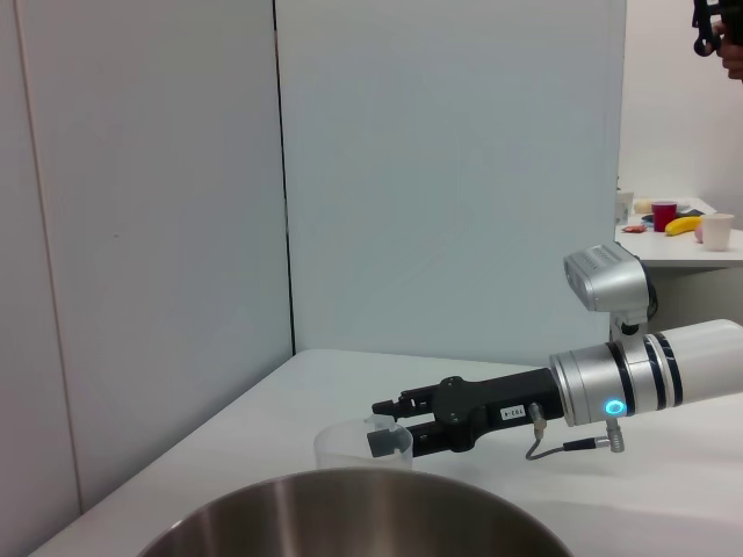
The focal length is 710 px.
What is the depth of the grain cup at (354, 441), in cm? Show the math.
Actual span ≈ 7.1 cm
Edge pixels: (315, 441), (412, 442)
Span in pixels = √((412 - 315)² + (442 - 441)²) = 97 px
Depth = focal length × actual span / span in pixels = 710 × 7.1 / 97 = 52.0 cm
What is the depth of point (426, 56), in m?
0.806
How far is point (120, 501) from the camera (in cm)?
58.5
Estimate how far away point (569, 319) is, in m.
0.838
